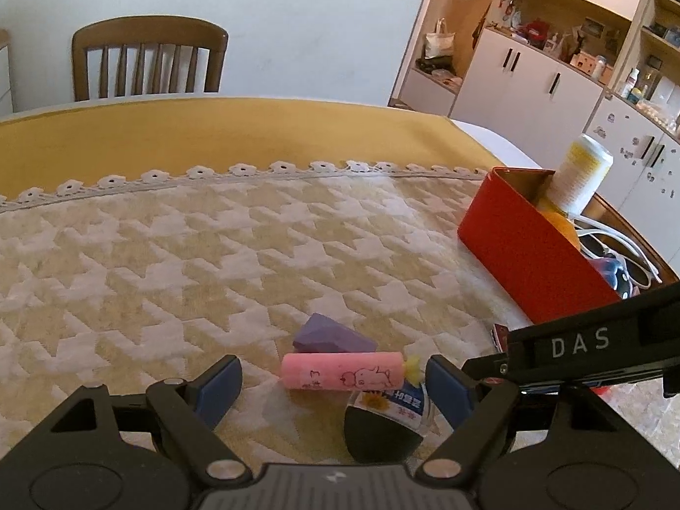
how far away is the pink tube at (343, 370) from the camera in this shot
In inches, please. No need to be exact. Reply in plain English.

The camera sees the pink tube at (343, 370) at a depth of 6 in.

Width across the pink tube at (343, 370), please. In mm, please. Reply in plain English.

The true width of the pink tube at (343, 370) is 16 mm.

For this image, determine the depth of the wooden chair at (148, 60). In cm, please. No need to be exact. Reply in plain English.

In this image, the depth of the wooden chair at (148, 60) is roughly 79 cm.

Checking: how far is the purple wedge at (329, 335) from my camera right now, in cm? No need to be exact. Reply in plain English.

In this image, the depth of the purple wedge at (329, 335) is roughly 17 cm.

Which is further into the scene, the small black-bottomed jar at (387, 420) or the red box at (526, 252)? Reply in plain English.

Ranking the small black-bottomed jar at (387, 420) and the red box at (526, 252) by depth, the farther comes out as the red box.

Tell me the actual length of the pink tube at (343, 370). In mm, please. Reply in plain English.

A ruler laid along the pink tube at (343, 370) would read about 53 mm.

